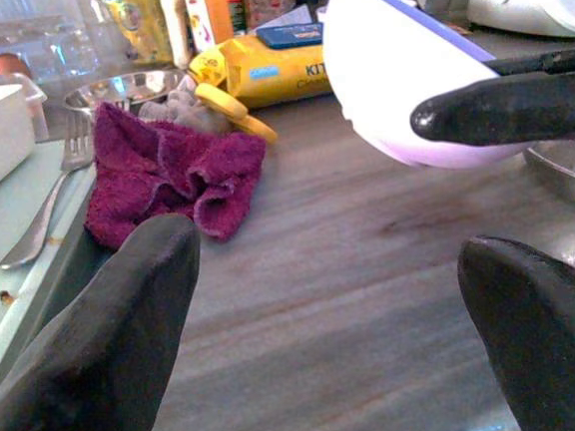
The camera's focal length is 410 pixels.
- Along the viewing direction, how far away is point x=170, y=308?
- 0.081 m from the camera.
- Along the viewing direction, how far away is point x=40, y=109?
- 0.381 m from the camera.
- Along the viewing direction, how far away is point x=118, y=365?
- 0.061 m from the camera.
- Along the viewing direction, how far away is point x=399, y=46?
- 0.163 m from the camera.
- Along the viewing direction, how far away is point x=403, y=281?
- 0.187 m from the camera.
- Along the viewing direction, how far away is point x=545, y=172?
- 0.227 m from the camera.
